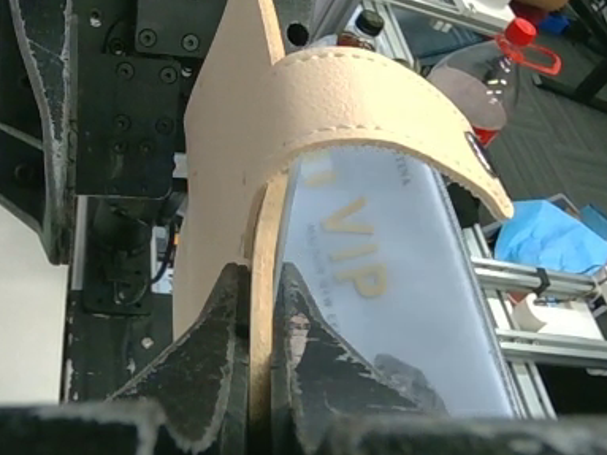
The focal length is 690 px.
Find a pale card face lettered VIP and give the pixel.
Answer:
(381, 260)

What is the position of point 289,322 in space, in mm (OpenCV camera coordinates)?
(-2, 14, 105)

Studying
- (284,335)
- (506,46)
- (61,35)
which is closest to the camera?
(284,335)

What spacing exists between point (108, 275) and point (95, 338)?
0.069 m

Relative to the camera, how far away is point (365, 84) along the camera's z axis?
0.432 ft

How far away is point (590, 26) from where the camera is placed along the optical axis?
3.880 metres

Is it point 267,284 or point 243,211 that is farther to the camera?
point 243,211

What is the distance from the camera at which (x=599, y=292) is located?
1035 mm

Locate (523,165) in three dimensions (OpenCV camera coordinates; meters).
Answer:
(0.897, -0.256, 2.838)

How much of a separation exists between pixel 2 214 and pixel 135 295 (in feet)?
0.542

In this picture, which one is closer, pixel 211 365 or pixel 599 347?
pixel 211 365

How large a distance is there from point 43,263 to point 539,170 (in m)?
2.522

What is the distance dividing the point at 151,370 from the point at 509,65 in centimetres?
75.1

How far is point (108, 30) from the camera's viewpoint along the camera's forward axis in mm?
229

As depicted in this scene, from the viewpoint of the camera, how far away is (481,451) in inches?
1.36

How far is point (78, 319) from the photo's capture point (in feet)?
2.196

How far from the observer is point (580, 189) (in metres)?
2.915

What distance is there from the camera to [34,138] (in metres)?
0.215
